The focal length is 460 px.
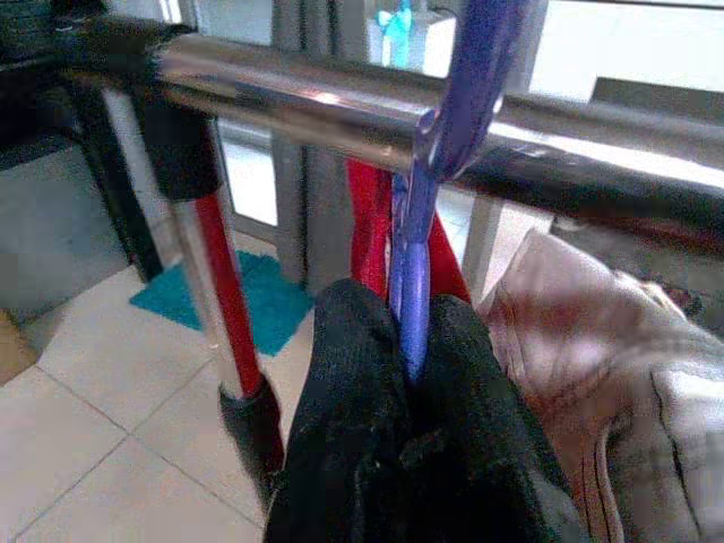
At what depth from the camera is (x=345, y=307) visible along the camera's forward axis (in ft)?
0.252

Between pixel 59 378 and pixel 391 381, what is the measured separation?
1.290m

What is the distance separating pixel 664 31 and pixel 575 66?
6.9cm

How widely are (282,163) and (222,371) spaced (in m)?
0.839

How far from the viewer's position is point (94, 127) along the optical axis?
1.112 m

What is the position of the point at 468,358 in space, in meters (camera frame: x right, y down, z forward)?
(0.016, 0.014, 0.069)

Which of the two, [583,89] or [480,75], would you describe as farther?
[583,89]

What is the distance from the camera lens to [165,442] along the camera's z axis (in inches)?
38.01

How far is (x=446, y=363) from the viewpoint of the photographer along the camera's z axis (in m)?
0.069

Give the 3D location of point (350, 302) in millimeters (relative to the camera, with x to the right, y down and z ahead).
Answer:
(-2, 7, 78)

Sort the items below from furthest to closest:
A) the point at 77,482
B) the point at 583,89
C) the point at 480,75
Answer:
the point at 77,482 → the point at 583,89 → the point at 480,75

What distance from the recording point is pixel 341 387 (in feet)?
0.205

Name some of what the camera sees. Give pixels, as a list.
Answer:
- purple hanger (422, 227)

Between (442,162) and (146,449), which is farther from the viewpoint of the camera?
(146,449)

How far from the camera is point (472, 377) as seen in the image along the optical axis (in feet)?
0.215

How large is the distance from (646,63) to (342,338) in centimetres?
44.4

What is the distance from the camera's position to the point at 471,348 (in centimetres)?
7.1

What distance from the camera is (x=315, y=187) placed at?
98.1 centimetres
